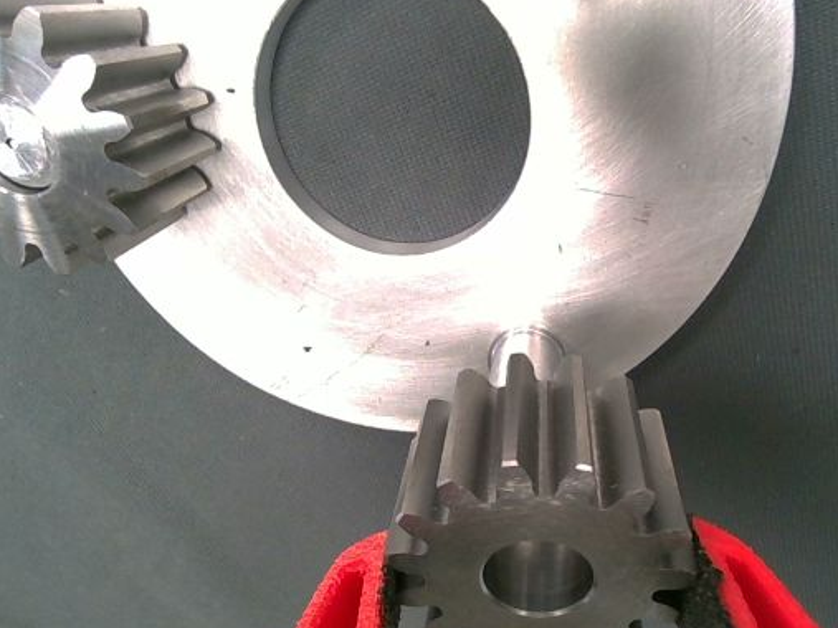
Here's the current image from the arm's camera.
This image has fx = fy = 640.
What does the toothed steel gear located at [536, 537] measure across in inches?
Answer:
1.8
how far away is the toothed steel gear located at [536, 537] from the camera in this shot
Use inches.
Answer:
3.2
